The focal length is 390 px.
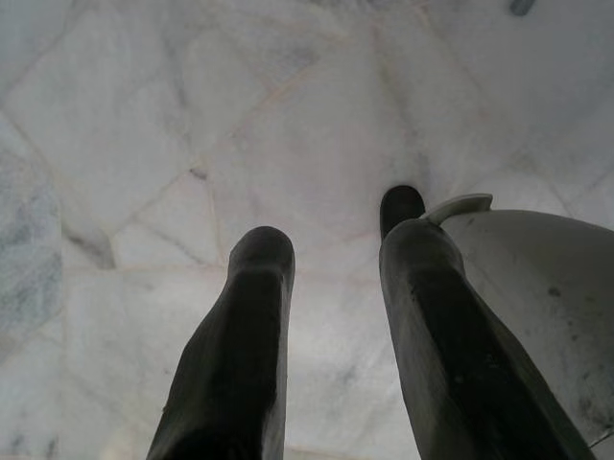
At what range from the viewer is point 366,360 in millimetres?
623

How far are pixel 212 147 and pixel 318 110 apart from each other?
0.173 meters

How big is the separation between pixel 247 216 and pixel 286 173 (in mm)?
90

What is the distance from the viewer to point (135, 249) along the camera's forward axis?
2.113ft

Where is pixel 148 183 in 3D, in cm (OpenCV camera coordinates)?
(-26.0, -7.3, 62.8)

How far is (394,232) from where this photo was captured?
95mm

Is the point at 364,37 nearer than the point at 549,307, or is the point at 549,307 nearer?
the point at 549,307

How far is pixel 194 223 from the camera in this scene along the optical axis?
629 mm

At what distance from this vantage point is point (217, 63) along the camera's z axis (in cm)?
59.8

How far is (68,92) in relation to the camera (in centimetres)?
62.5

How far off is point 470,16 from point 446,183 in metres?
0.247

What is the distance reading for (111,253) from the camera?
0.649 metres

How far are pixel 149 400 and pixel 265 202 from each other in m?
0.405

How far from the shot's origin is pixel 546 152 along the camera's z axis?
1.885 ft

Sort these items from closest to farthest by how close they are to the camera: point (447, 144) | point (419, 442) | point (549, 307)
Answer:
point (419, 442) < point (549, 307) < point (447, 144)

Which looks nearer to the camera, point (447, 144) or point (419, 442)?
point (419, 442)

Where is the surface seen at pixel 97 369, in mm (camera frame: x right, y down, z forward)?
(-371, 245, 678)

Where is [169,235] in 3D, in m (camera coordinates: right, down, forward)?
(-0.229, 0.010, 0.635)

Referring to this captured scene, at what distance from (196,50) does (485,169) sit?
474 mm

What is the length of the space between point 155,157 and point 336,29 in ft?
1.121

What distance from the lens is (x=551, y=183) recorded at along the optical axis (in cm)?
57.4

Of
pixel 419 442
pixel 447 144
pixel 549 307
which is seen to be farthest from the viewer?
pixel 447 144

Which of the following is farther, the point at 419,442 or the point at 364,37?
the point at 364,37
